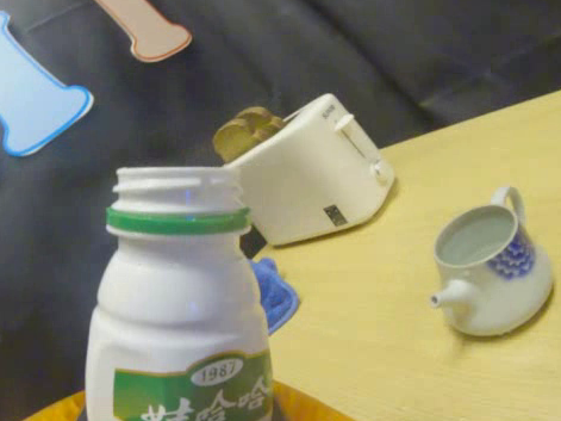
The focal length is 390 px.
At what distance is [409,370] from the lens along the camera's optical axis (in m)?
0.240

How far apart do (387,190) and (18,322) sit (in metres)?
0.525

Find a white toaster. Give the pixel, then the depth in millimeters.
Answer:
[316, 168], 456 millimeters

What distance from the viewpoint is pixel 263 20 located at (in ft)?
2.444

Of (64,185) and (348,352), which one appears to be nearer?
(348,352)

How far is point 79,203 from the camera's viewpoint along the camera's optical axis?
0.451 m

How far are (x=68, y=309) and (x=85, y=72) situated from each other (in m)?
0.403

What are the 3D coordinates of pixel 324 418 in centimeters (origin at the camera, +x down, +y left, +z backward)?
(7.6, -2.0, -11.0)

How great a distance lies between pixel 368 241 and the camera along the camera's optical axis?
455mm

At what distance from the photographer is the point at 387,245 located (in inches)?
16.62

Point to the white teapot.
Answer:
(491, 264)

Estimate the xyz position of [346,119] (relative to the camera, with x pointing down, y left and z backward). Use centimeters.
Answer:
(-12.6, -8.7, -46.3)

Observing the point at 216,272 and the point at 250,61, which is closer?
the point at 216,272

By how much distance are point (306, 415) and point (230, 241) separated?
0.243ft

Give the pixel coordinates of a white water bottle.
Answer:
(179,347)

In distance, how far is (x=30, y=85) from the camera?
1.428 ft

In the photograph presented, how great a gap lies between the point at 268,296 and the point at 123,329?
0.346 metres

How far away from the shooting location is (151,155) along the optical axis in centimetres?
52.9

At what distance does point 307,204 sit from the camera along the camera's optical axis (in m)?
0.494

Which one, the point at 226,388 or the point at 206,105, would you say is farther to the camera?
the point at 206,105
